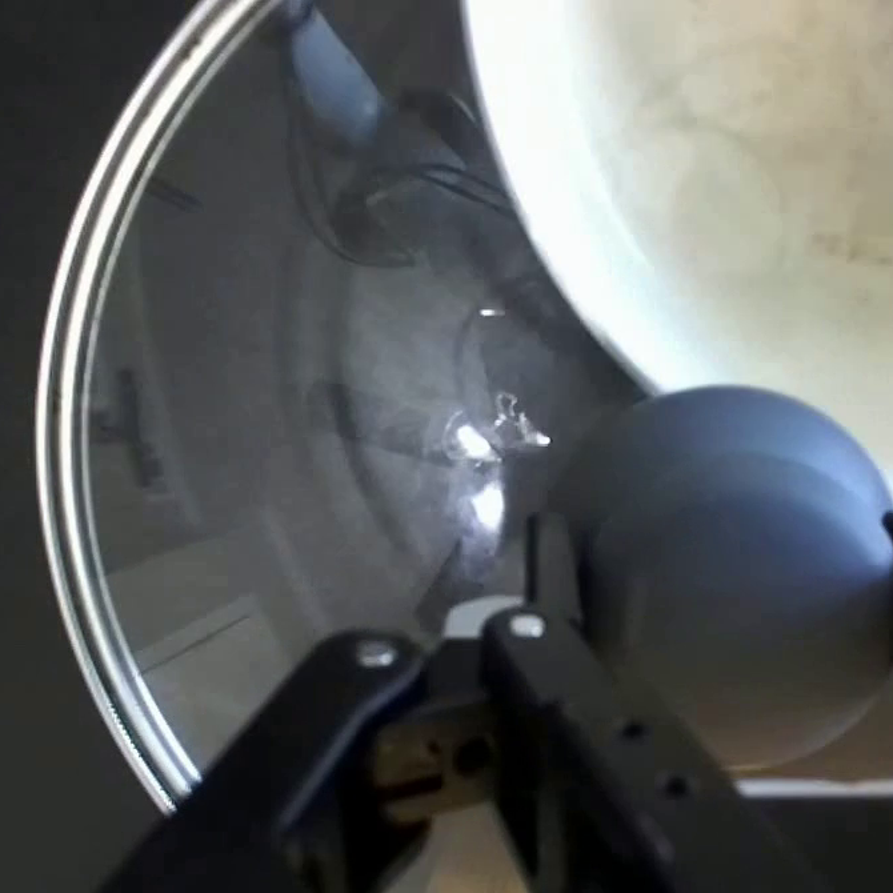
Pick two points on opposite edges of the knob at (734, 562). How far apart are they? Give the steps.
True size ≈ 6.4 cm
Endpoints: (696, 391), (779, 764)
Size in the image = sqrt((779 - 696)^2 + (764 - 391)^2) = 382 px
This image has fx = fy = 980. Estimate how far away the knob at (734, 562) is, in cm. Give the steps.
Depth = focal length * true size / size in the image = 980 * 6.4 / 382 = 16.4 cm
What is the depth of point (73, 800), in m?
0.370
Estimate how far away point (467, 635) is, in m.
0.132
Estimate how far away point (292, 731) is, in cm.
10.2
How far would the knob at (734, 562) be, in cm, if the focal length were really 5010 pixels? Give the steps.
Depth = focal length * true size / size in the image = 5010 * 6.4 / 382 = 83.9 cm
